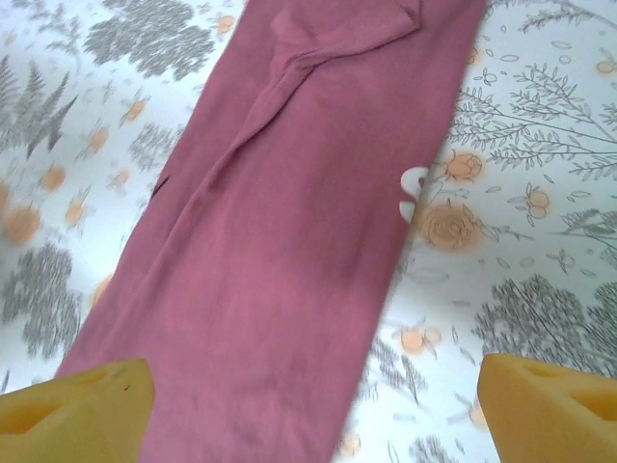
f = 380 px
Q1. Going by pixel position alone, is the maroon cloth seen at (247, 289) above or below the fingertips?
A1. above

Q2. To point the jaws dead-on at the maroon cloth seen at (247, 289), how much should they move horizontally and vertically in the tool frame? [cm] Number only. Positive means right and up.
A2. [-3.8, -5.5]

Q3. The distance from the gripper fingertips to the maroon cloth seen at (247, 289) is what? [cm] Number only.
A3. 13.7

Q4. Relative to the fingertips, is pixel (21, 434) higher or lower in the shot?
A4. lower

